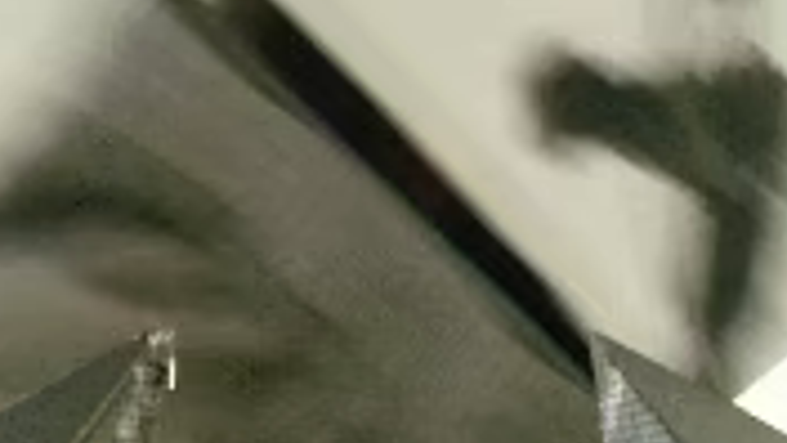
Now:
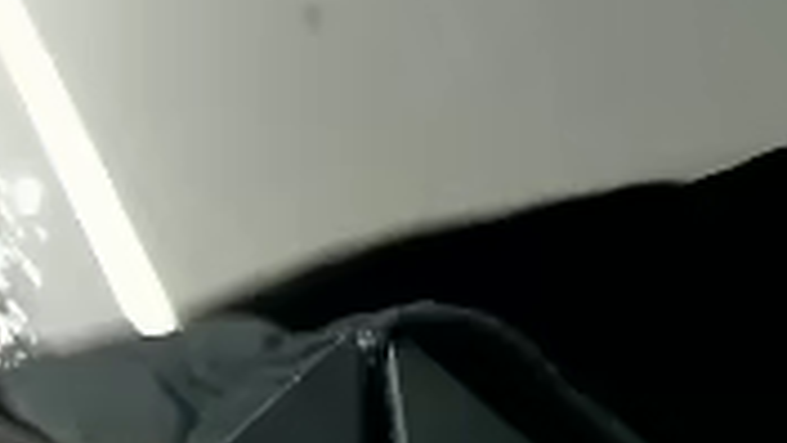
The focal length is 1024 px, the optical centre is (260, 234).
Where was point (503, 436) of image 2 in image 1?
on the gripper
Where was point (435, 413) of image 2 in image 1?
on the gripper
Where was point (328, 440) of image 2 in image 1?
on the gripper
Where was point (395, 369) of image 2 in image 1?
on the gripper
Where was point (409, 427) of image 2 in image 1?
on the gripper
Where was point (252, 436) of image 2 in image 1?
on the gripper
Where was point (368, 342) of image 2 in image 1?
on the gripper
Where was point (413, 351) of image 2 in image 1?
on the gripper
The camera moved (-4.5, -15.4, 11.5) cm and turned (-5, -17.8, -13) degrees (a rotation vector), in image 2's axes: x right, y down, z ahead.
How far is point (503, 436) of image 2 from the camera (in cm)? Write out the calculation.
Same point in image 1: it moves with the camera, so can't triangulate
Depth ≈ 12.5 cm
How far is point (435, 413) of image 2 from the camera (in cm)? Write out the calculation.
Same point in image 1: it moves with the camera, so can't triangulate
Depth ≈ 13.1 cm
